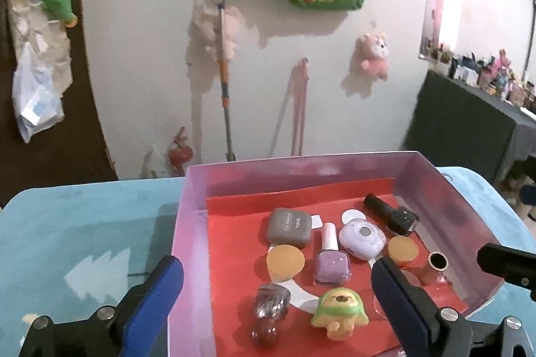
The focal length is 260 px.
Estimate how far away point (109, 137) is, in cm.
117.0
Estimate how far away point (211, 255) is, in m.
0.266
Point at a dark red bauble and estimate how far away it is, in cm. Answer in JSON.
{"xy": [264, 334], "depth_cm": 17.9}
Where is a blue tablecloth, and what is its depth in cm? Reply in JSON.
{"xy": [69, 257], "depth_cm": 24.0}
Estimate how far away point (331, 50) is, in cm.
110.5
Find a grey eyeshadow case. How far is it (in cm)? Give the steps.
Pixel: (288, 228)
Opposite edges: (267, 225), (311, 230)
Size in pixels = √((311 - 267)² + (230 - 225)²) = 44 px
Actual size ≈ 4.9 cm
Depth = focal length · actual size / size in pixels = 260 · 4.9 / 44 = 29.0 cm
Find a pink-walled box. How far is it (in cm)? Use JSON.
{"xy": [190, 257], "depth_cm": 23.3}
